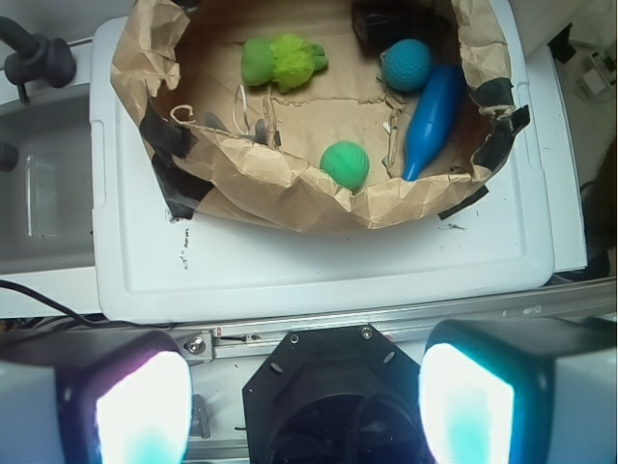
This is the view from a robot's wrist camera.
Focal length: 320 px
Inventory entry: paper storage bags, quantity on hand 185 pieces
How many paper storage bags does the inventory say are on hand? The inventory lists 185 pieces on hand.
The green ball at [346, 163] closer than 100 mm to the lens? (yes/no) no
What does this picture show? It shows a robot gripper's view of an open brown paper container holding a few colourful toys, set on a white plastic surface beside a sink.
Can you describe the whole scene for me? A brown paper container patched with black tape sits on a white plastic surface, with a green fuzzy toy, a green ball, a textured blue ball, a blue pin-shaped object and some dark items inside. A grey sink with a dark faucet is on the left. Along the bottom are a metal rail, a black bracket and two brightly glowing gripper fingers.
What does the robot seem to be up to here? It seems to be getting ready to pick items out of a brown paper container.
